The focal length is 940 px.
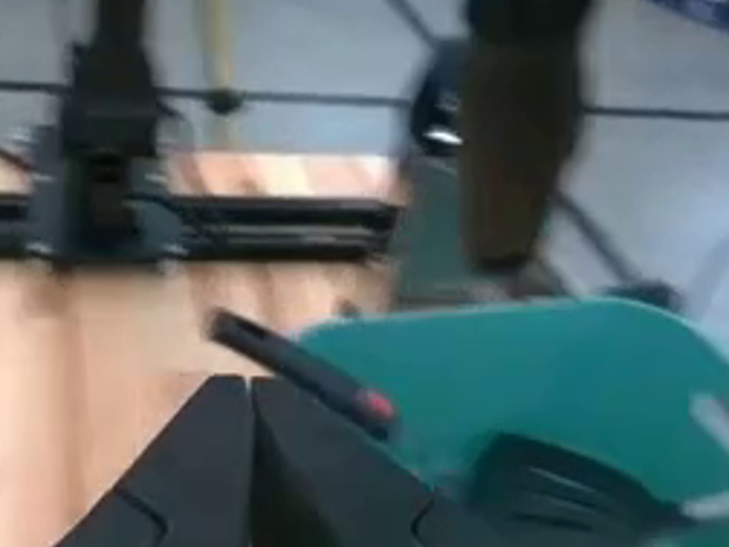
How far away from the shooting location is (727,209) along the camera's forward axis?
3009mm

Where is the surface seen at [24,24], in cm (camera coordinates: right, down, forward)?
(-119.5, -88.2, 313.8)

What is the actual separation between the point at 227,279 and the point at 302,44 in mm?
2904

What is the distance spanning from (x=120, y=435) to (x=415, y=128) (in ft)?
0.918

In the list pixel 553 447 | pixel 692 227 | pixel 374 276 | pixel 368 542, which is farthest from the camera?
pixel 692 227

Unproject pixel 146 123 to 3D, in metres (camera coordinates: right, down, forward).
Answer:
(-0.162, -0.111, 0.676)

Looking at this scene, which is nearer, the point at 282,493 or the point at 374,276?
the point at 282,493

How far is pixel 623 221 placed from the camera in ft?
9.325

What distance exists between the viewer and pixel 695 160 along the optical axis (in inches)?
128.37

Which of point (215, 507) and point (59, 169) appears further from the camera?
point (59, 169)

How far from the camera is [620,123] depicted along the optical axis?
342.6 centimetres

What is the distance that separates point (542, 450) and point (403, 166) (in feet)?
0.668

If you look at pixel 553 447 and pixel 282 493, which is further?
pixel 553 447

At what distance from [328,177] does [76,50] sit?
32.9 cm

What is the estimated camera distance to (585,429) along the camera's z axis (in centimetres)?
63.6

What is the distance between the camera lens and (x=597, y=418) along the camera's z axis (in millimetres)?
634

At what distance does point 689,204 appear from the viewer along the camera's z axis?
3003mm

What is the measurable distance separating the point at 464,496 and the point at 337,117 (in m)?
2.608

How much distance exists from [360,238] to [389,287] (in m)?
0.143

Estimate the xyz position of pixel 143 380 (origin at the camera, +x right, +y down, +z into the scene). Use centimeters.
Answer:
(-15.5, 7.5, 64.4)

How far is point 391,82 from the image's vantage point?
3357 mm

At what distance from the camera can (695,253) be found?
2.762m

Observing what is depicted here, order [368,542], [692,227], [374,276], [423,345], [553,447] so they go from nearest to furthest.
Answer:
[368,542], [423,345], [553,447], [374,276], [692,227]
